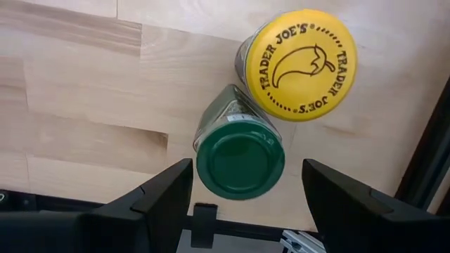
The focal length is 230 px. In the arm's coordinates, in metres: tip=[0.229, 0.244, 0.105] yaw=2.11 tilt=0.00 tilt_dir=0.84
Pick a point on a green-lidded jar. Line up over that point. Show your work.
Green-lidded jar: at (238, 147)
Spot straight below the gripper: (246, 163)
Error right in the picture: about -0.004 m
Error up in the picture: about 0.009 m
Picture right, in the arm's axes = (cos(yaw), sin(yaw)) = (cos(2.11), sin(2.11)) = (-0.513, 0.858)
Picture up, in the arm's axes = (-sin(yaw), cos(yaw)) = (-0.858, -0.513)
Move = error right * picture right + error up * picture up = -0.004 * (-0.513, 0.858) + 0.009 * (-0.858, -0.513) = (-0.006, -0.008) m
Target = tip + move = (0.229, 0.244) + (-0.006, -0.008) = (0.223, 0.236) m
Distance to move = sqrt((-0.006)^2 + (-0.008)^2) = 0.010 m
Lined up before moving (within 0.02 m)? 0.010 < 0.02, so yes
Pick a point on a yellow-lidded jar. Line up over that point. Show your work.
Yellow-lidded jar: at (296, 63)
Spot straight below the gripper: (246, 163)
Error right in the picture: about 0.020 m
Error up in the picture: about 0.047 m
Picture right, in the arm's axes = (cos(yaw), sin(yaw)) = (cos(2.11), sin(2.11)) = (-0.513, 0.858)
Picture up, in the arm's axes = (-sin(yaw), cos(yaw)) = (-0.858, -0.513)
Move = error right * picture right + error up * picture up = 0.020 * (-0.513, 0.858) + 0.047 * (-0.858, -0.513) = (-0.051, -0.007) m
Target = tip + move = (0.229, 0.244) + (-0.051, -0.007) = (0.178, 0.237) m
Distance to move = sqrt((-0.051)^2 + (-0.007)^2) = 0.051 m
Lined up before moving (within 0.02 m)? 0.051 >= 0.02, so no
